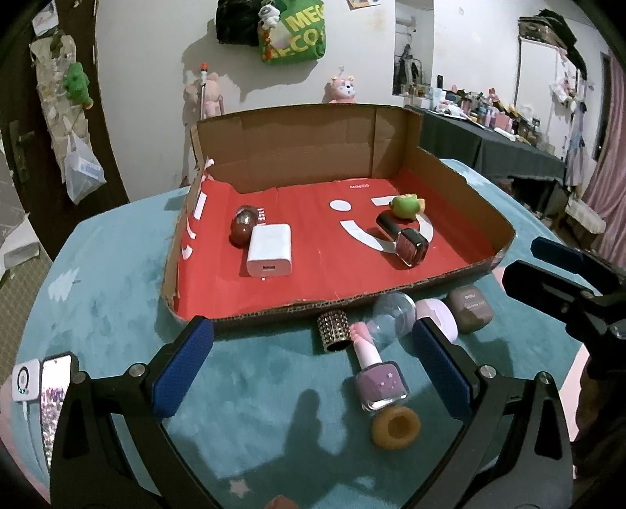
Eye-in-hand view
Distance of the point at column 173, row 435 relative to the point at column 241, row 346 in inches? 4.1 inches
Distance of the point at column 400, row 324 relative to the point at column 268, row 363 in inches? 4.4 inches
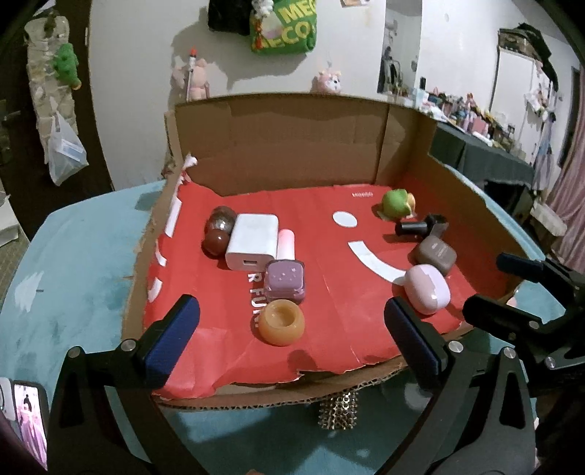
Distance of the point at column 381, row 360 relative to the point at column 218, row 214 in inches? 8.0 inches
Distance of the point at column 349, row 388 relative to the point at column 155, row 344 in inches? 4.0 inches
